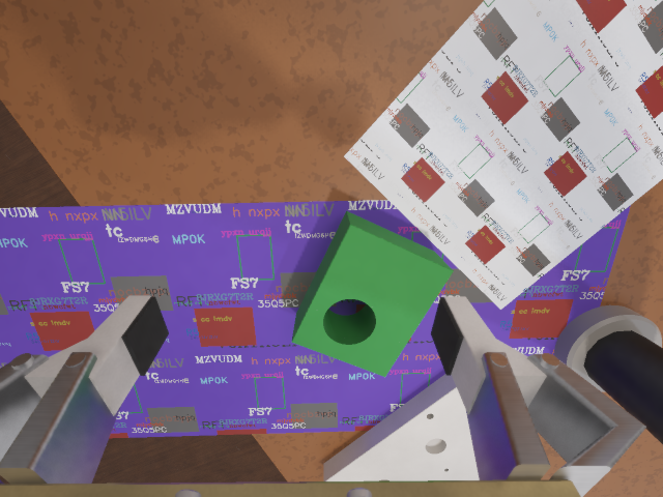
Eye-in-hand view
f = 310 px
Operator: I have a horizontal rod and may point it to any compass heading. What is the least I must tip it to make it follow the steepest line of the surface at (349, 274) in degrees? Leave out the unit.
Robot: 0
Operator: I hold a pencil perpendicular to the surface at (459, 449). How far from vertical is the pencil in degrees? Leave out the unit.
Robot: 0
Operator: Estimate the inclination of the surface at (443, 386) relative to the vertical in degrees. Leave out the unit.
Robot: 0
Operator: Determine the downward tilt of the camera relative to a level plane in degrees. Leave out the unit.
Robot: 71
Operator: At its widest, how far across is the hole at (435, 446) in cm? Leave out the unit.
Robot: 2
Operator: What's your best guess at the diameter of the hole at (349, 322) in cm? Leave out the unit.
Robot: 4
